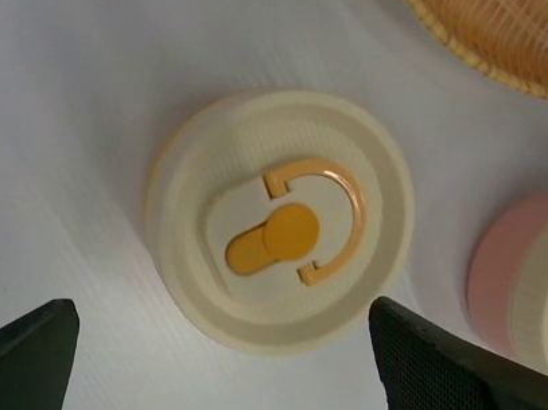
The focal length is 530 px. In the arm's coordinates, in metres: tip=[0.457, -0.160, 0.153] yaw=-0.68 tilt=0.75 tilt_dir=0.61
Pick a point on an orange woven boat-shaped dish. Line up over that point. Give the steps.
Orange woven boat-shaped dish: at (519, 2)
Going straight down, the gripper lands at: (179, 266)
Gap right in the picture: about 0.201 m
Gap up in the picture: about 0.128 m
Picture right, in the arm's axes = (cos(yaw), sin(yaw)) = (cos(-0.68), sin(-0.68)) = (0.778, -0.629)
Picture up, in the arm's axes = (-sin(yaw), cos(yaw)) = (0.629, 0.778)
Move = gap right * picture right + gap up * picture up = 0.201 * (0.778, -0.629) + 0.128 * (0.629, 0.778) = (0.237, -0.027) m
Target = tip + move = (0.457, -0.160) + (0.237, -0.027) = (0.694, -0.187) m
Distance to move = sqrt(0.237^2 + (-0.027)^2) = 0.239 m
Lined up before moving (within 0.02 m)? 0.239 >= 0.02, so no
